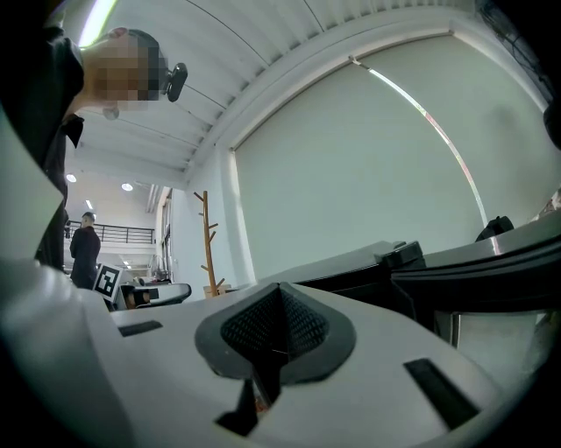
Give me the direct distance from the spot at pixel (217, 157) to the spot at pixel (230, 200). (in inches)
~24.1 inches
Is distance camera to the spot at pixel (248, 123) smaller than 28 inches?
no
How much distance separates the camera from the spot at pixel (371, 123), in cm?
~68.5 centimeters
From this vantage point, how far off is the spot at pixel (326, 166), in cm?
~86.7 centimeters
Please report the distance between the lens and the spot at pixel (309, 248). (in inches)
~35.5 inches
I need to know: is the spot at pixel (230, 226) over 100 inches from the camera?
no
